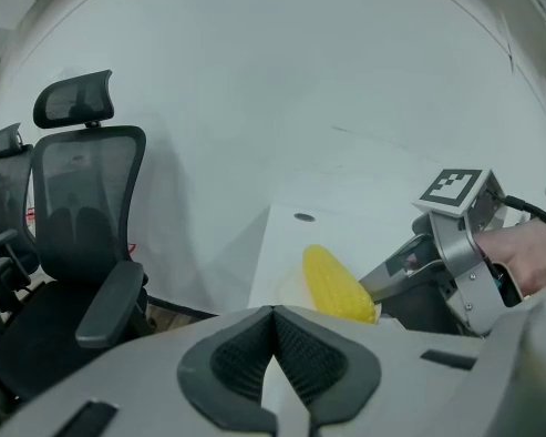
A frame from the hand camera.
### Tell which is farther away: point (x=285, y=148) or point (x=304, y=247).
Point (x=285, y=148).

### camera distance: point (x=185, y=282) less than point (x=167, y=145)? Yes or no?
No.

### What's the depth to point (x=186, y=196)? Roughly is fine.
670 mm.

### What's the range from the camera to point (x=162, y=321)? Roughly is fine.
826 mm.

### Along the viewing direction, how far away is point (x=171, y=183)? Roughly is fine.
655 mm.

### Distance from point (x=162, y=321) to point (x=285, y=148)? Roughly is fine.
1181 mm.

